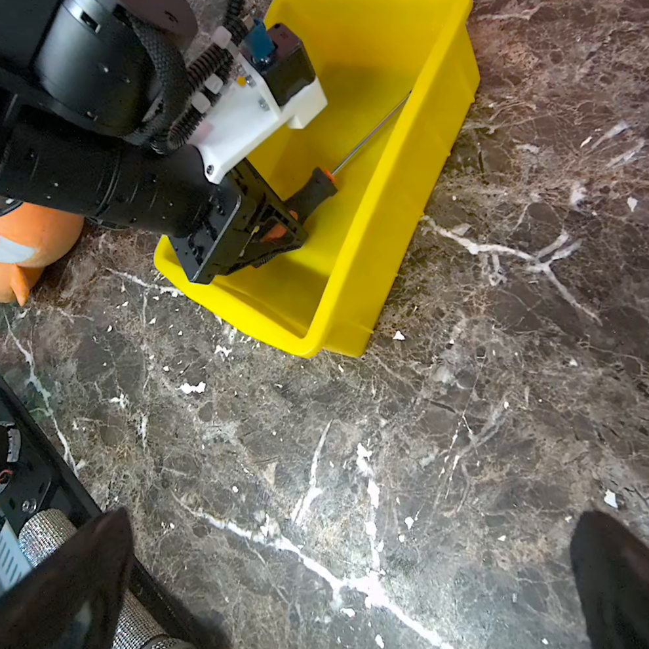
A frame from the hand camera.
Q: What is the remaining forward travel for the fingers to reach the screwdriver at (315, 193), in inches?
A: Around 11.1 inches to go.
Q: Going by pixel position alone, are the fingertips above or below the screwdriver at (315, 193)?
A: In the camera image, the fingertips are below the screwdriver at (315, 193).
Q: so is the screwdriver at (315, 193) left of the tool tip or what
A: Yep.
